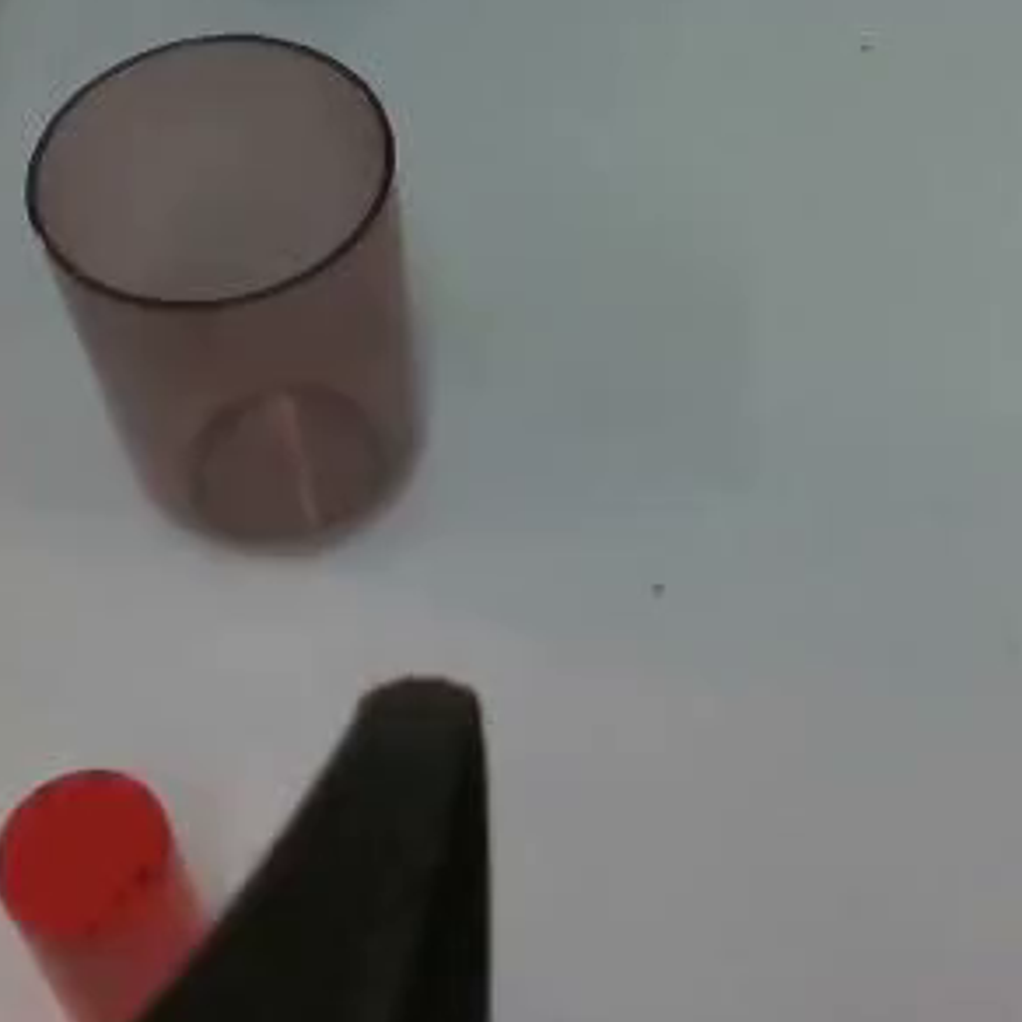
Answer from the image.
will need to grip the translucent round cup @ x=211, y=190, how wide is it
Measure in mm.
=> Approx. 62 mm
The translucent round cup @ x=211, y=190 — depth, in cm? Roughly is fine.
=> Approx. 45 cm
